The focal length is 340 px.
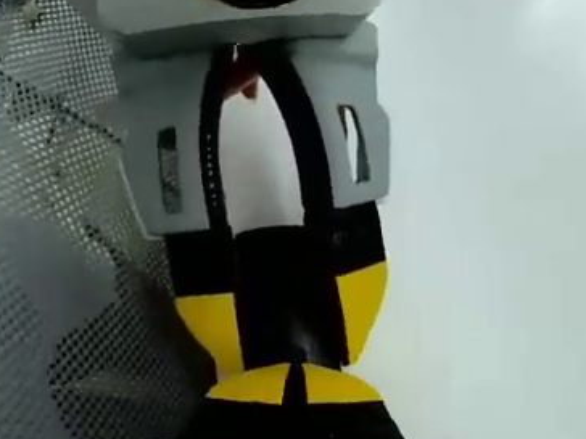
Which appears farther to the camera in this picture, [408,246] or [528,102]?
[528,102]

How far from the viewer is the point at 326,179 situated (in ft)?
0.340

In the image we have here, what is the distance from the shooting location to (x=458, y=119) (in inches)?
8.32

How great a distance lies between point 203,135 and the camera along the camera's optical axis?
0.311ft

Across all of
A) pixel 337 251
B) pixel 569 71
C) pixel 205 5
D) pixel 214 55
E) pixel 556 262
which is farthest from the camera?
pixel 569 71

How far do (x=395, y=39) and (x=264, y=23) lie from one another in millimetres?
231

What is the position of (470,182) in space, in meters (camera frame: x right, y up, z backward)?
(0.109, 0.021, -0.187)

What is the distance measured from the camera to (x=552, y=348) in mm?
139

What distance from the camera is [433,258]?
0.165 m

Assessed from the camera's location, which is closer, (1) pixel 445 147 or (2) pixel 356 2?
(2) pixel 356 2

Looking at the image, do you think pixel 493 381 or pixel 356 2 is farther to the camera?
pixel 493 381

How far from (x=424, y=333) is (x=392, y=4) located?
313mm

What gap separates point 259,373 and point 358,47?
105mm

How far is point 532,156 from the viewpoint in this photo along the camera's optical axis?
0.198m

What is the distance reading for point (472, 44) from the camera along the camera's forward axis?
0.260 meters

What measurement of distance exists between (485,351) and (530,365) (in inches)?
1.27

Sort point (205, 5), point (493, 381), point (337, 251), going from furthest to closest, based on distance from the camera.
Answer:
point (493, 381), point (337, 251), point (205, 5)

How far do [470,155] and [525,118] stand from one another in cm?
8.2

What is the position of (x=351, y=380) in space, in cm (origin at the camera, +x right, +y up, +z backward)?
(1.8, -4.9, -9.3)

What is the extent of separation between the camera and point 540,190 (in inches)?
7.28

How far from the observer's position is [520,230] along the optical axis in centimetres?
17.2

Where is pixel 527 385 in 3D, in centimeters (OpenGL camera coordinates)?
(12.2, -8.9, -13.1)

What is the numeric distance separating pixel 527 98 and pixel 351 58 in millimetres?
234
